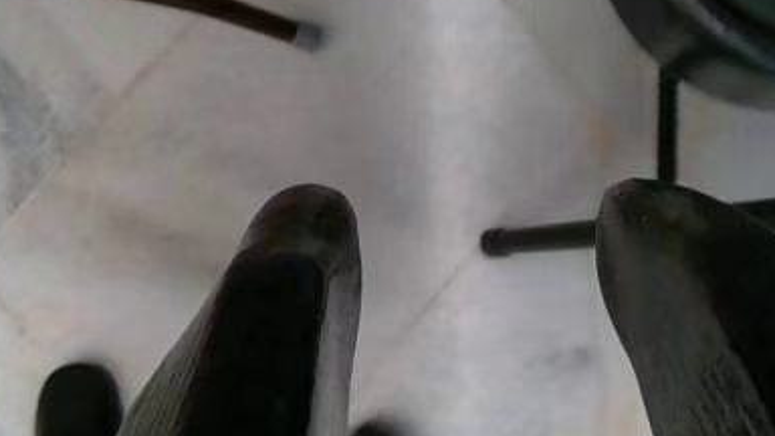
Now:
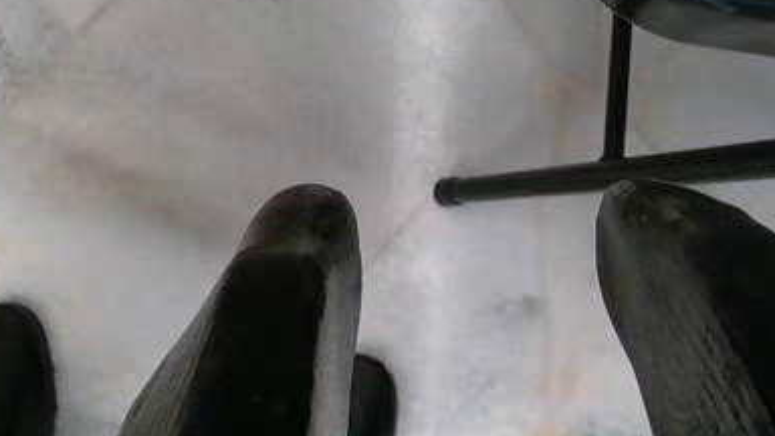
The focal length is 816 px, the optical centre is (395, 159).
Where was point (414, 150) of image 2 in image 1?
[458, 202]
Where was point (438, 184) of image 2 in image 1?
[484, 235]
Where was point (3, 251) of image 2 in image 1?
[53, 315]
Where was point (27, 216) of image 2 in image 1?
[76, 280]
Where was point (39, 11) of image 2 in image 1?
[83, 76]
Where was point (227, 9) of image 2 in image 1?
[267, 67]
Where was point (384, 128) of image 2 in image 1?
[427, 180]
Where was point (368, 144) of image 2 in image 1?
[412, 197]
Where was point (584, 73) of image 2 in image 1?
[626, 119]
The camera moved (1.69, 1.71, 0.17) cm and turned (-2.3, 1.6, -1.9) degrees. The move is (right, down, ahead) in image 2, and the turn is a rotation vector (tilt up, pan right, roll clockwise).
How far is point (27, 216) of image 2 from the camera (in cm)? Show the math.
Same point in image 1: (76, 280)
Lens distortion: small
With the camera's turn undone = (76, 280) rotated by (2.3, -1.6, 1.9) degrees = (48, 237)
Parallax in x = 48 - 27 = 21 px
Pixels from centre = 48 - 395 = -347 px
Depth = (focal length * move right - pixels from centre * move ahead) / parallax = (816 * 1.69 - (-347) * 0.17) / 21 = (1379.04 - (-58.99)) / 21 = 1438.03 / 21 = 68.5 cm
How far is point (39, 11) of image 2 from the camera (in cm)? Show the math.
Same point in image 1: (83, 76)
Lens distortion: small
With the camera's turn undone = (83, 76) rotated by (2.3, -1.6, 1.9) degrees = (58, 31)
Parallax in y = 31 - 11 = 20 px
Pixels from centre = 31 - 159 = -128 px
Depth = (focal length * move down - pixels from centre * move ahead) / parallax = (816 * 1.71 - (-128) * 0.17) / 20 = (1395.36 - (-21.76)) / 20 = 1417.12 / 20 = 70.9 cm
